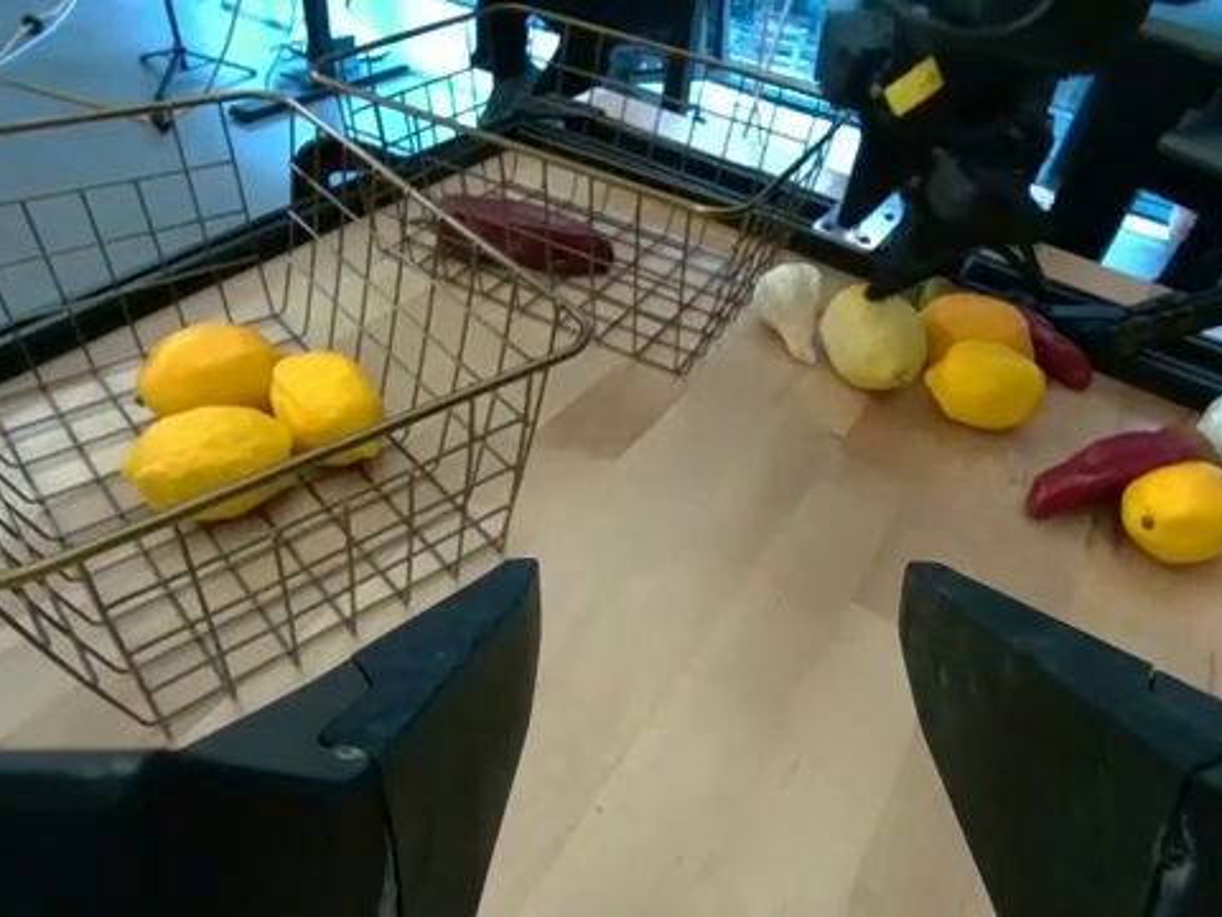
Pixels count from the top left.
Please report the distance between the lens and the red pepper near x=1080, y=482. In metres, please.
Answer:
0.442
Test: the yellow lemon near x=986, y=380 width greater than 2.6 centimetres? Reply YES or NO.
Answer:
YES
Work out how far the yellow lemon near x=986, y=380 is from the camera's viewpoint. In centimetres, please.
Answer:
47.9
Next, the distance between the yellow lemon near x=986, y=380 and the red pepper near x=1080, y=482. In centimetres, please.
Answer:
7.8
